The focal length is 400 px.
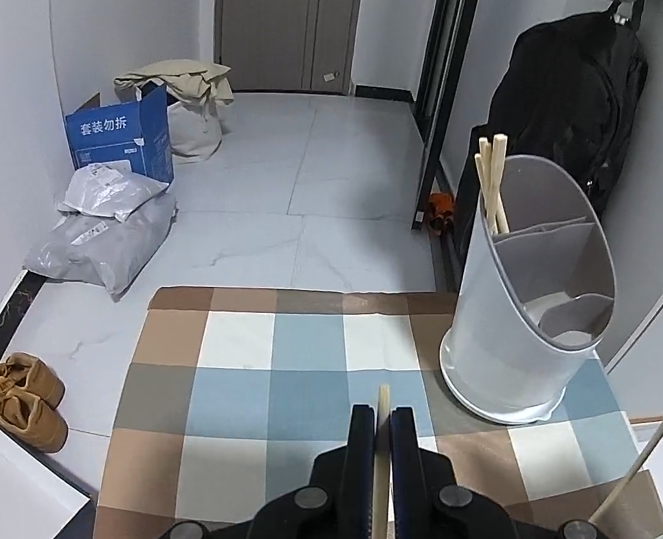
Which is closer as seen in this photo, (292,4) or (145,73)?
(145,73)

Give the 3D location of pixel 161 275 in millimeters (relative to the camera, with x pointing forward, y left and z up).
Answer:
(1017, 462, -4)

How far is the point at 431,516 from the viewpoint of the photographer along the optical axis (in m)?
0.07

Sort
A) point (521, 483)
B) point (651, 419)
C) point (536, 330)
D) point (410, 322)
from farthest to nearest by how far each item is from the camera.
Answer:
point (651, 419) → point (410, 322) → point (521, 483) → point (536, 330)

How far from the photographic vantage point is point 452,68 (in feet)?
2.84

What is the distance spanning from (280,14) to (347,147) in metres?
1.13

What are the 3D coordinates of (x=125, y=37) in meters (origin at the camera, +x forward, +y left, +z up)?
(1.267, 0.855, 0.965)

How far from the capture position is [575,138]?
395 mm

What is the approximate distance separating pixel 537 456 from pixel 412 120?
208.5cm

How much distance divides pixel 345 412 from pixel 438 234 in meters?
0.95

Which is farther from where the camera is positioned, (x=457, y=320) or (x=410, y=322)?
(x=410, y=322)

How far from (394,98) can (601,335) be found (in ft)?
7.90

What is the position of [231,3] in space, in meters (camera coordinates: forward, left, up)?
(1.976, 0.647, 1.621)

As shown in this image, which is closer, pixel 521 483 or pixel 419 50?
pixel 521 483

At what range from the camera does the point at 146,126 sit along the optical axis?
43.40 inches

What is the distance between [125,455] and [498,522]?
0.27 metres

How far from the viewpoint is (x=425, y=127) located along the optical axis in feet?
6.26

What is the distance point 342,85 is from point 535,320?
242.9 centimetres

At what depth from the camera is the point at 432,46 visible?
72.90 inches

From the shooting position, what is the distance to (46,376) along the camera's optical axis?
26.46 inches

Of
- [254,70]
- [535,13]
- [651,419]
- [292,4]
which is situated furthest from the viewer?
[254,70]

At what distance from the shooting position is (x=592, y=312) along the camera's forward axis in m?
0.23

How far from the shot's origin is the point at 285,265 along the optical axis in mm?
1070
